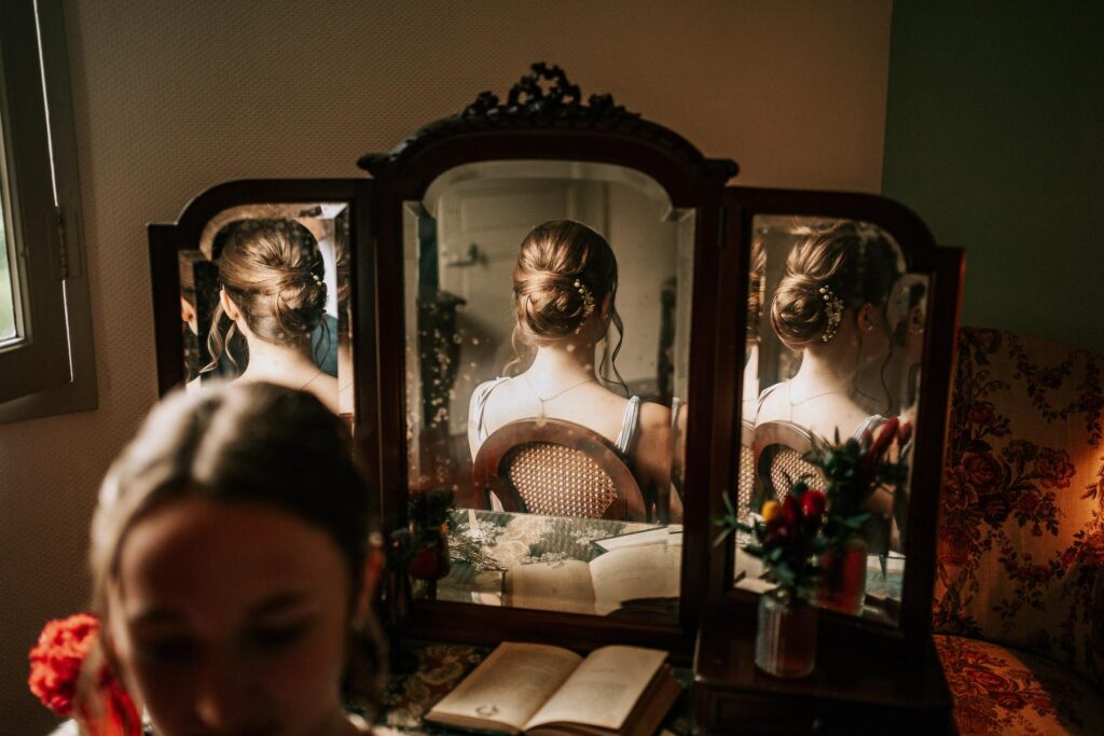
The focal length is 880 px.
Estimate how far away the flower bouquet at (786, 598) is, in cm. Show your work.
Opposite edges: (801, 480), (795, 680)
Real size ≈ 25.1 cm
Size in the image = sqrt((801 - 795)^2 + (680 - 480)^2) = 200 px
Depth = focal length * real size / size in the image = 880 * 25.1 / 200 = 110.4 cm
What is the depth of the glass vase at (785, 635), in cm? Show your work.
Opposite edges: (780, 593), (780, 678)
Real size ≈ 10.7 cm
Size in the image = 678 - 593 = 85 px
Depth = focal length * real size / size in the image = 880 * 10.7 / 85 = 110.8 cm
